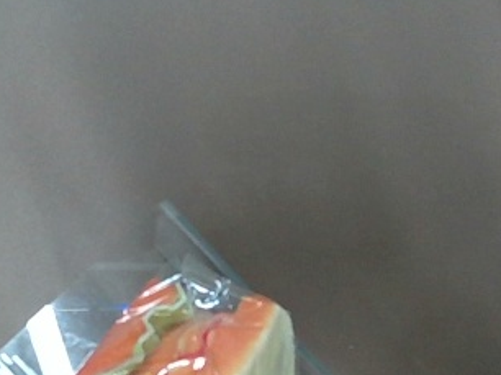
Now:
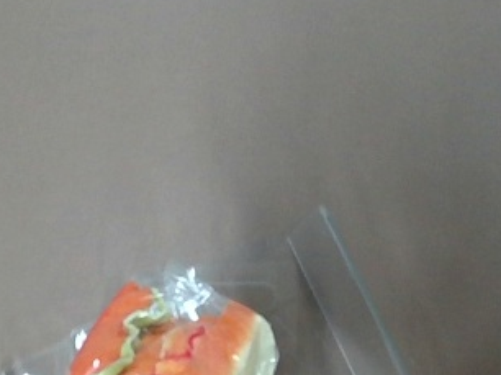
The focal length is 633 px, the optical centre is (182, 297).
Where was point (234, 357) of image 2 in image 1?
moved
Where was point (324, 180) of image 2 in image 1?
[177, 157]
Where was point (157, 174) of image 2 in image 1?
out of view
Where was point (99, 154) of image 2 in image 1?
out of view
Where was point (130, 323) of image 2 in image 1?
moved
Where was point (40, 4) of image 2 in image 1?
out of view
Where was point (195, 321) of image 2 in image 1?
moved
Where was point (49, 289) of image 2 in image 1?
out of view
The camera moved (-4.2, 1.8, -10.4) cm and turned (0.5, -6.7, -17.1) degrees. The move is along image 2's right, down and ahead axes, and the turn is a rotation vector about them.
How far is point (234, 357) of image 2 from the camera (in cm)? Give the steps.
Match in image 1: it moved, so can't triangulate
Depth by eye ≈ 14.7 cm
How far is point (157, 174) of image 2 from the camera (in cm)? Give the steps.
Match in image 1: out of view, so can't triangulate
Depth by eye ≈ 46.3 cm
